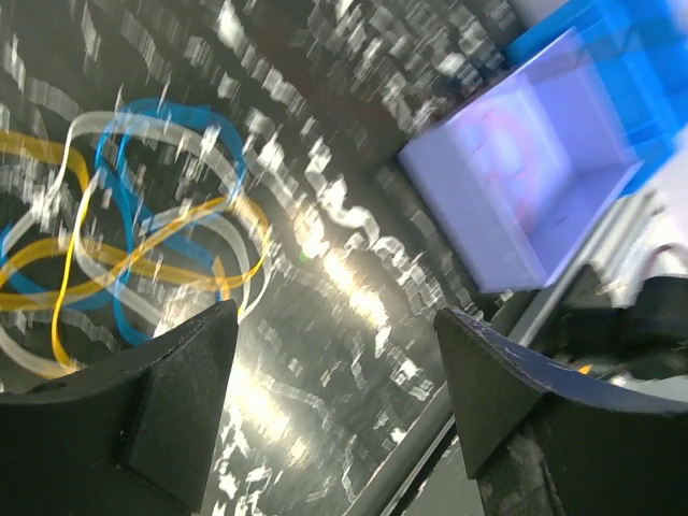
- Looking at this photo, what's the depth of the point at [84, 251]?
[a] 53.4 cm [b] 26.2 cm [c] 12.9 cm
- b
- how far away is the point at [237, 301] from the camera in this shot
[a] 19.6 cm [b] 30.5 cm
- b
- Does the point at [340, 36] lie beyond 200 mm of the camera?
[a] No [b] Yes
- b
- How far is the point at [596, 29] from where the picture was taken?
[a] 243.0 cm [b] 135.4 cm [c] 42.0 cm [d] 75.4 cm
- c
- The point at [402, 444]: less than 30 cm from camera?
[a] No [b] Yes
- a
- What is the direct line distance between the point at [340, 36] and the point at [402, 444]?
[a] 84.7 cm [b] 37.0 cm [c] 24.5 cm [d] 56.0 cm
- b
